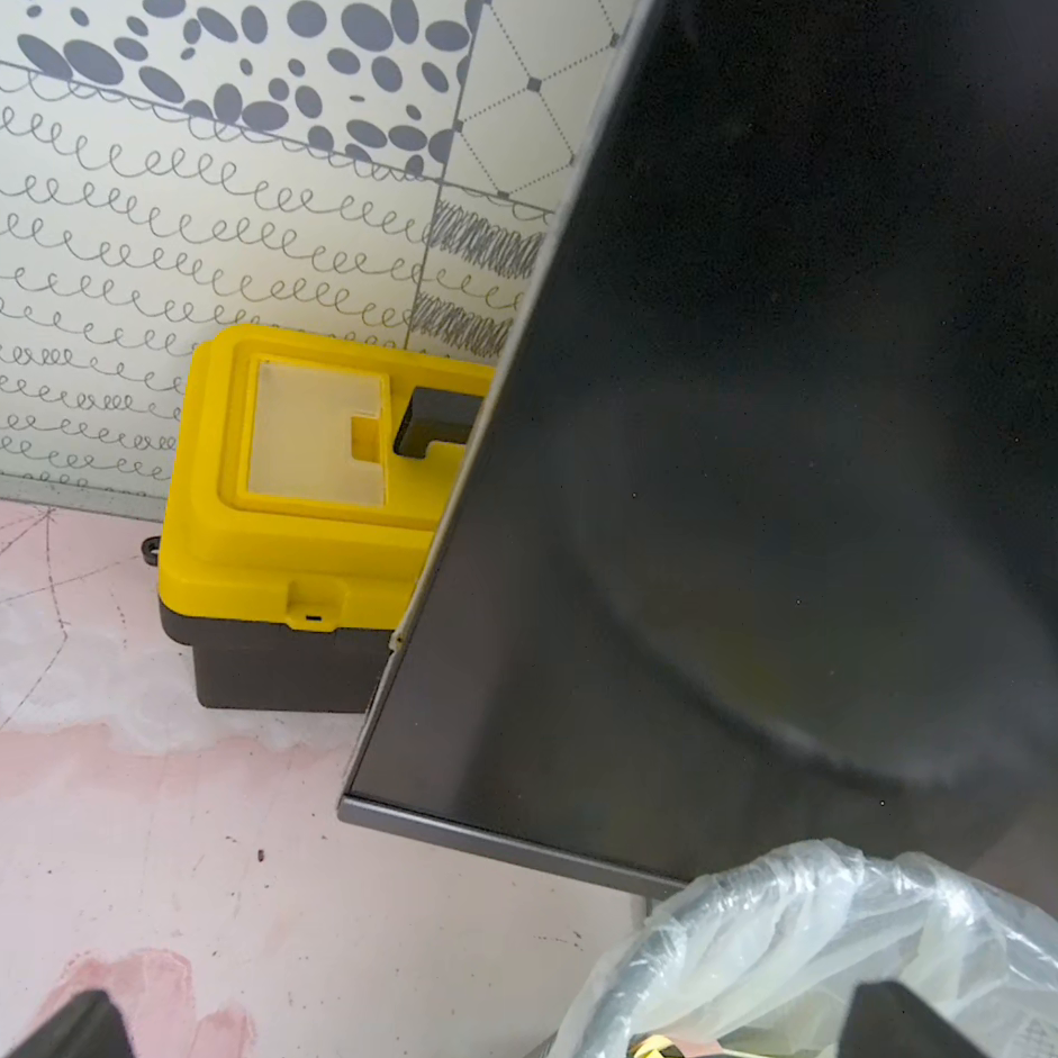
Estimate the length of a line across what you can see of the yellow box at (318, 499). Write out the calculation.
True size: about 16.7 cm
Edge pixels: (297, 628), (346, 340)
Size in pixels = sqrt((346 - 297)^2 + (628 - 340)^2) = 292 px
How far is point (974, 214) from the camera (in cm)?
12.0
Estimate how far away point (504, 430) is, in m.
0.156
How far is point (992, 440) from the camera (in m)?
0.149
